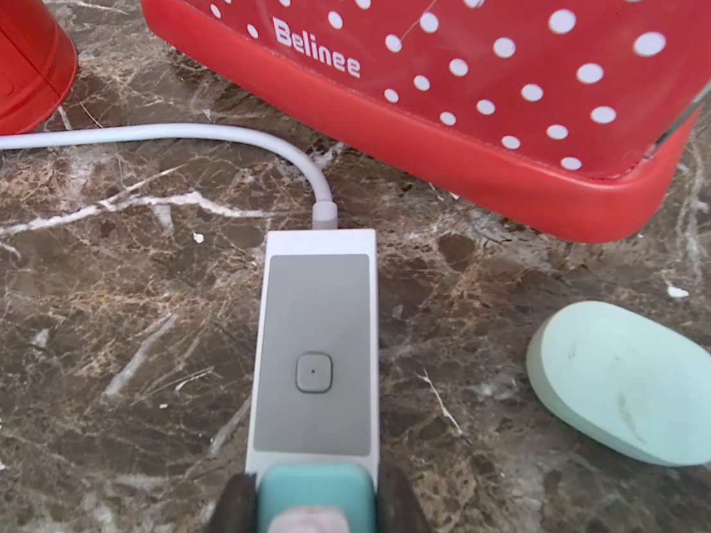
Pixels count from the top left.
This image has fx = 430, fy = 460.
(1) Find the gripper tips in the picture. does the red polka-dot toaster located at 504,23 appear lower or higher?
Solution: Higher.
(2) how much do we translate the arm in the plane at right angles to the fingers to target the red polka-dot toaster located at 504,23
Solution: 52 mm to the right, then 87 mm up.
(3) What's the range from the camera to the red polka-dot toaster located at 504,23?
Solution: 122 mm.
